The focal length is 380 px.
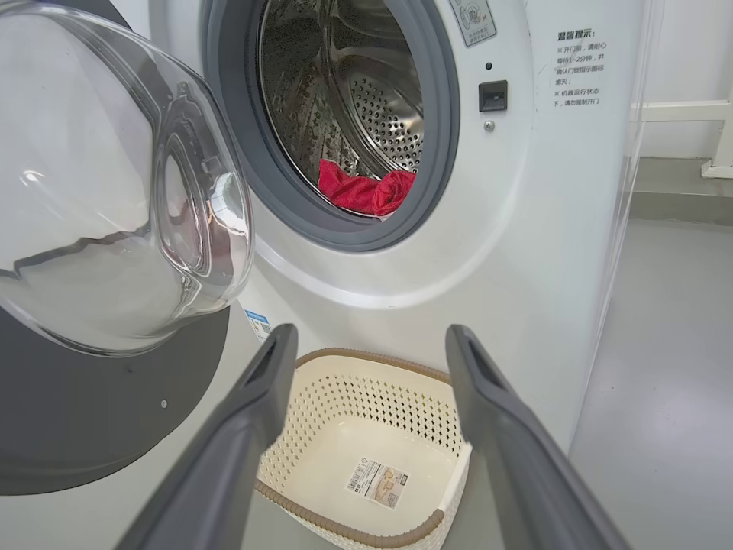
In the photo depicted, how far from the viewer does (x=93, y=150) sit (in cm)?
25.3

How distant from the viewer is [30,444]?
0.212 metres

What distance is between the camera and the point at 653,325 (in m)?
0.655

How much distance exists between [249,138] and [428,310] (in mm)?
329

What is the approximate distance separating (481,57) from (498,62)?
0.046 ft

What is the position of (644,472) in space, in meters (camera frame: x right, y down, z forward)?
(0.349, 0.248, 0.466)

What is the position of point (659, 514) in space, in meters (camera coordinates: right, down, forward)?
(0.339, 0.277, 0.425)

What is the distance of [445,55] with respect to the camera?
0.967ft

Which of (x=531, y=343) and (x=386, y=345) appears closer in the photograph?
(x=531, y=343)

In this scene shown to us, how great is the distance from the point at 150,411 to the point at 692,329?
80.2 cm

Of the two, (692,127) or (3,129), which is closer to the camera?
(3,129)

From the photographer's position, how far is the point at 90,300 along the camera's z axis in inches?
9.95

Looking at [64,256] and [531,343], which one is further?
[531,343]

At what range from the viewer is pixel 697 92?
0.839 meters

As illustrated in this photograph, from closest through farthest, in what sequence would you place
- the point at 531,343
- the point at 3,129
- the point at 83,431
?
the point at 3,129
the point at 83,431
the point at 531,343

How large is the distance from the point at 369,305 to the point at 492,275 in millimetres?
185

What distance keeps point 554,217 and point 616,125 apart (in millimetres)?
78

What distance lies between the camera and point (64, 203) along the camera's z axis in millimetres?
236

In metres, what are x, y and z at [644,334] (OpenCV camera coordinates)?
(0.478, 0.102, 0.646)

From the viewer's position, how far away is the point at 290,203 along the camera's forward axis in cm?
51.7

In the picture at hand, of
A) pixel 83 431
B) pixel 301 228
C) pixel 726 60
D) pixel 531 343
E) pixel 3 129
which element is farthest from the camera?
pixel 726 60

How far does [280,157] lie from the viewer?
0.540m

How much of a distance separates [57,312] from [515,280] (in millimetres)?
362
